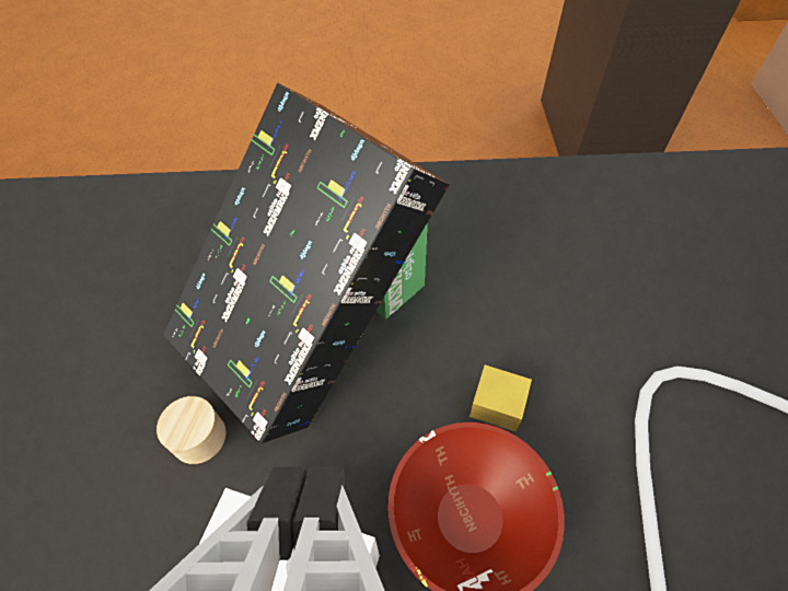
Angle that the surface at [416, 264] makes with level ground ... 90 degrees
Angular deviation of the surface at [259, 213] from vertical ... 46 degrees
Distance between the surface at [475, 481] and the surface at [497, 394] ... 1.9 inches
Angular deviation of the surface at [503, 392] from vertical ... 90 degrees
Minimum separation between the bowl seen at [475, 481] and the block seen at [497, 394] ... 0.6 inches
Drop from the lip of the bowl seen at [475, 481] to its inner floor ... 1.0 inches
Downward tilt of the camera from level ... 55 degrees
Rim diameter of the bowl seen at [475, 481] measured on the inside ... 3.2 inches
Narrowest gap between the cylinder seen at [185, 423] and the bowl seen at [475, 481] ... 4.1 inches
